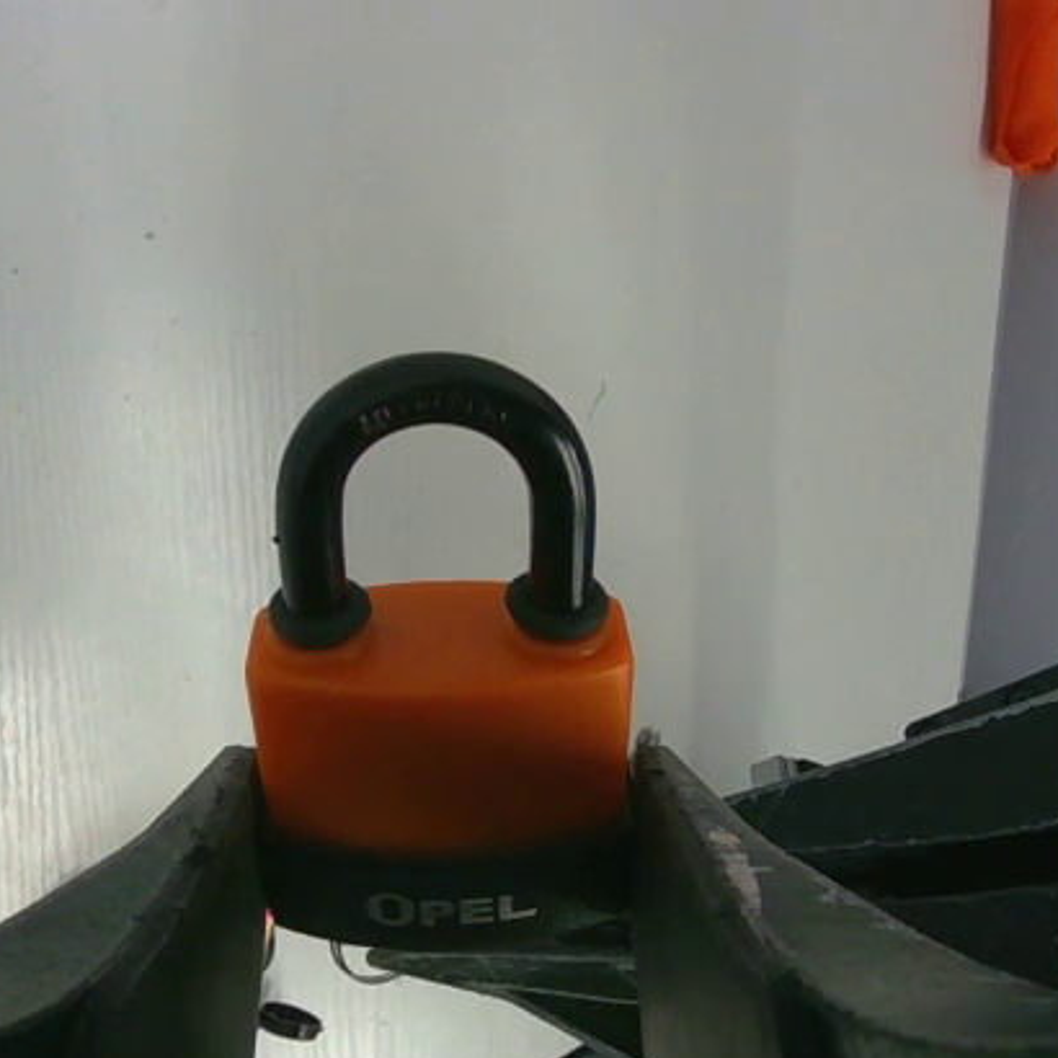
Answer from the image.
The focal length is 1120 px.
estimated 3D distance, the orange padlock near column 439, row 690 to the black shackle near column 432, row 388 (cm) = 3.2
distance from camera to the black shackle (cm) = 10.2
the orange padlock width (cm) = 4.0
